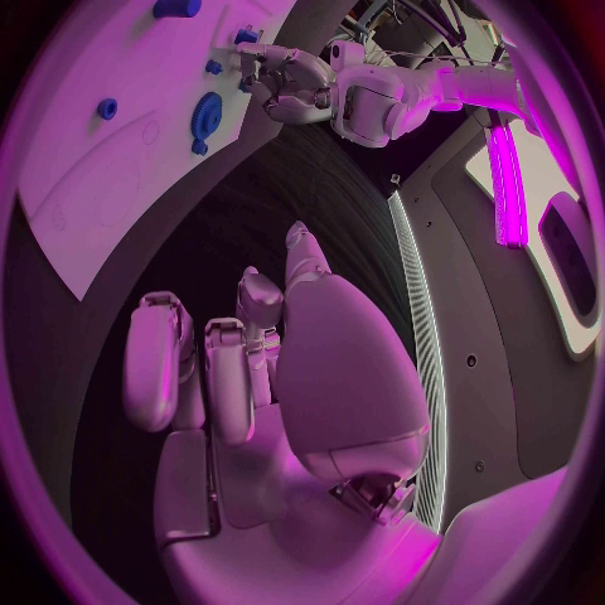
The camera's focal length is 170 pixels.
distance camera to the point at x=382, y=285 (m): 1.32
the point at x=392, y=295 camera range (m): 1.36
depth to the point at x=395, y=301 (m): 1.35
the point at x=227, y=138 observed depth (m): 0.28
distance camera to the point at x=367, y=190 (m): 1.94
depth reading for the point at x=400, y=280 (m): 1.56
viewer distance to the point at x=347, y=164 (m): 1.90
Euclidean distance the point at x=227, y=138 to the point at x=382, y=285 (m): 1.36
